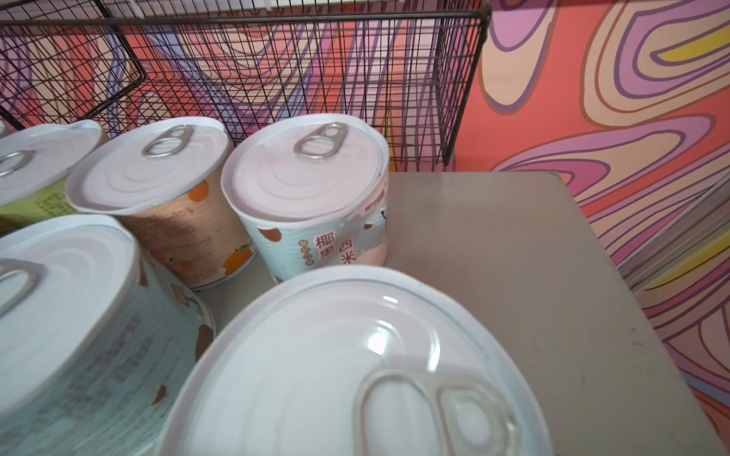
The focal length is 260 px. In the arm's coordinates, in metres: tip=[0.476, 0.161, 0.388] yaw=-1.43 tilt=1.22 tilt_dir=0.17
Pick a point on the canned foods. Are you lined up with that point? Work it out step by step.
Canned foods: pixel (303, 189)
Going straight down, the gripper lands at: (352, 390)
Error right in the image ~ -0.015 m
Error up in the image ~ 0.056 m
Image right, in the arm's axes = (cos(yaw), sin(yaw)) = (cos(-1.43), sin(-1.43)) = (0.140, -0.990)
Image up, in the arm's axes = (-sin(yaw), cos(yaw)) = (0.990, 0.140)
Move = error right * image right + error up * image up = -0.015 * (0.140, -0.990) + 0.056 * (0.990, 0.140) = (0.053, 0.023) m
Target = tip + move = (0.476, 0.161) + (0.053, 0.023) = (0.529, 0.184) m
Length of the move = sqrt(0.053**2 + 0.023**2) = 0.058 m
Lined up (within 0.02 m)? 0.058 >= 0.02, so no
